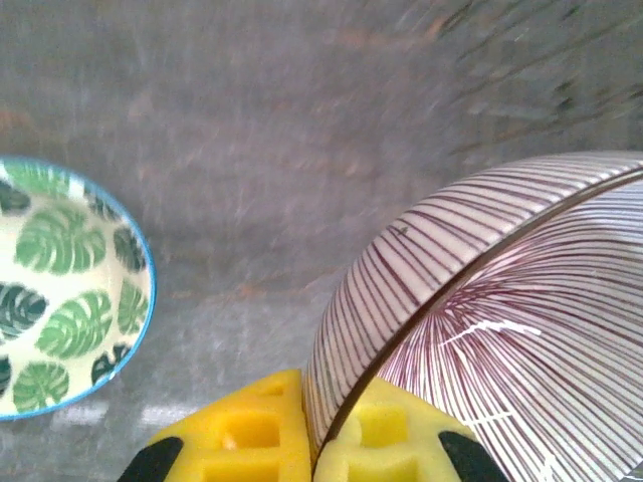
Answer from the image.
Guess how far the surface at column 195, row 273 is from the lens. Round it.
It's 28 cm away.

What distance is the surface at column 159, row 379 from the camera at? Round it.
Roughly 27 cm from the viewpoint.

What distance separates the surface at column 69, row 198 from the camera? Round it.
Looks like 20 cm.

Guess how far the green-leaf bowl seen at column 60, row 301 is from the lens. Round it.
I'd estimate 23 cm.

